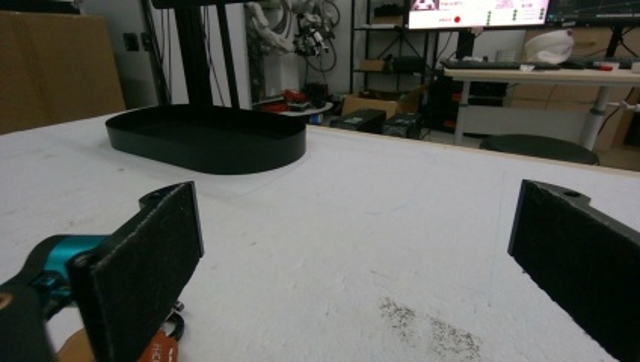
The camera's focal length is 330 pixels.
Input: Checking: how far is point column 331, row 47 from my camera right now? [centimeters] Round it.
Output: The depth is 325 centimeters.
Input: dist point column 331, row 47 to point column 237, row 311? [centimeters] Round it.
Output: Around 338 centimeters.
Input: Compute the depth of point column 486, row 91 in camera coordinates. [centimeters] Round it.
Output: Looks like 207 centimeters.
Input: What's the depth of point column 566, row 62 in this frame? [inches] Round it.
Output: It's about 53 inches away.
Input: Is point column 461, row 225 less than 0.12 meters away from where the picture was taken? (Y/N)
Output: N
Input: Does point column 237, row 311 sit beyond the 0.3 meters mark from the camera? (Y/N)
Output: N
